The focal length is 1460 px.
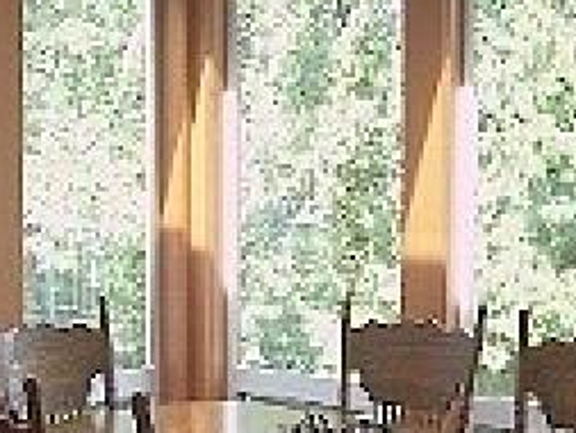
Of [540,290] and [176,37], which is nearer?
[540,290]

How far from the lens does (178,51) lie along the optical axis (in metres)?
6.20

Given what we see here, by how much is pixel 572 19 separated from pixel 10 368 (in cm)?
234

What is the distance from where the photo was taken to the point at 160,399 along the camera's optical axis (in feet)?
20.5

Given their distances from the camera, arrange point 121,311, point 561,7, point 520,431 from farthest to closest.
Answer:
point 121,311 > point 561,7 > point 520,431

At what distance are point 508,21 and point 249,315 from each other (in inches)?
68.7

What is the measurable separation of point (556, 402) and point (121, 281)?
8.76 ft

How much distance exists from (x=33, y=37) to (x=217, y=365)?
5.27ft

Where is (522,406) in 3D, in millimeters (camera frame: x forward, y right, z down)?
(3898, 630, 511)

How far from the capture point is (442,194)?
542 cm

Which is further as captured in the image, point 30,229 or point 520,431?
point 30,229

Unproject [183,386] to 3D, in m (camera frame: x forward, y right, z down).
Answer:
(6.30, -0.45, 0.73)

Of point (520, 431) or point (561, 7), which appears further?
point (561, 7)

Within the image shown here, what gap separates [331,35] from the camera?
589 cm

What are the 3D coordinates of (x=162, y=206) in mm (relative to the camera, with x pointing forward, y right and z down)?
(6209, -531, -43)

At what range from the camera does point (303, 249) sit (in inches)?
236

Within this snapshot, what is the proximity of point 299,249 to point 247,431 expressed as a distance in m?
2.31

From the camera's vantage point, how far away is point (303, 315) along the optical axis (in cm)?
601

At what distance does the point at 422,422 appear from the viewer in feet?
13.4

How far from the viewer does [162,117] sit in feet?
20.4

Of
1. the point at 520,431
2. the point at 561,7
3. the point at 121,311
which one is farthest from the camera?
the point at 121,311

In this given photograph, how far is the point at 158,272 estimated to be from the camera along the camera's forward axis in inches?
246

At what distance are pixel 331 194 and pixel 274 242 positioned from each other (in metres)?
0.37
